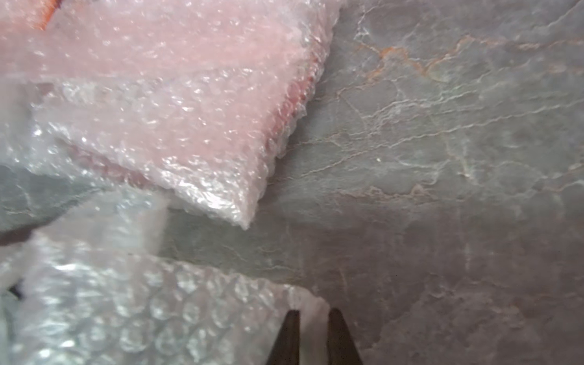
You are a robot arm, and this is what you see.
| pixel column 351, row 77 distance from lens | 16 centimeters |
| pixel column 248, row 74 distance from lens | 13 centimeters |
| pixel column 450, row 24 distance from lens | 16 centimeters |
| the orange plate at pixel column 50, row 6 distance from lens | 17 centimeters |
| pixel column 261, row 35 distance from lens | 13 centimeters |
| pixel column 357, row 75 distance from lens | 16 centimeters |
